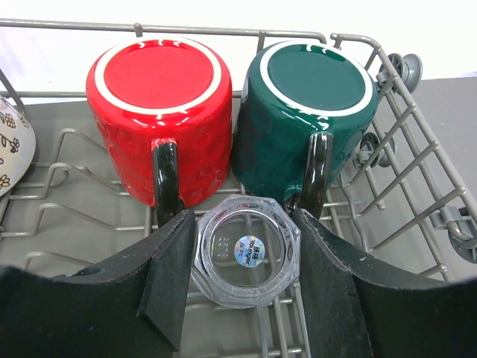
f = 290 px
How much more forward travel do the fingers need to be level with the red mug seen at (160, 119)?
37 millimeters

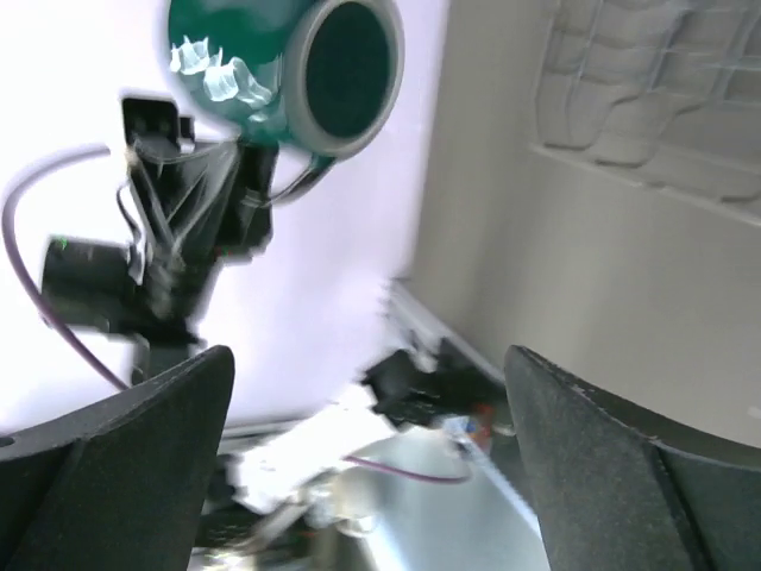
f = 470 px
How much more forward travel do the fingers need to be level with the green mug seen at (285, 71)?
130 millimeters

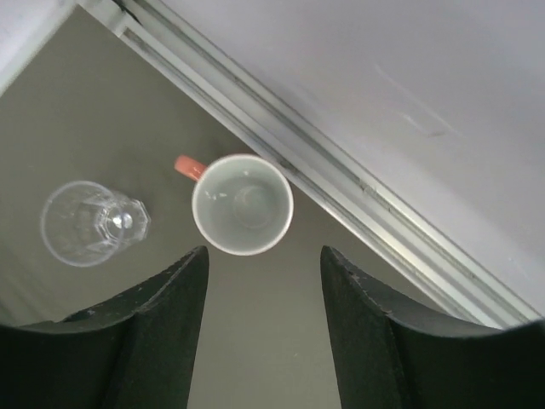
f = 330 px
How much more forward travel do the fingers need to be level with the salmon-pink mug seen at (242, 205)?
123 millimeters

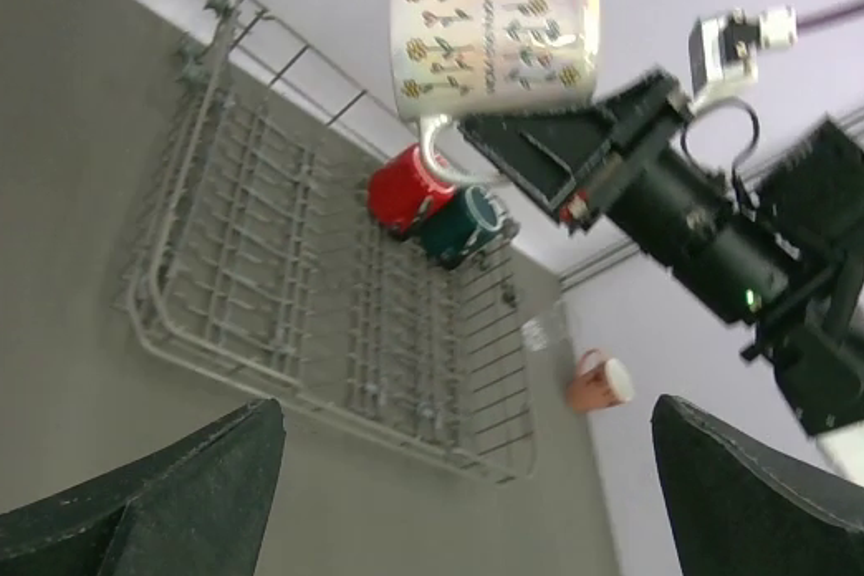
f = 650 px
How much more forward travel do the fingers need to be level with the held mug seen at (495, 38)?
271 millimeters

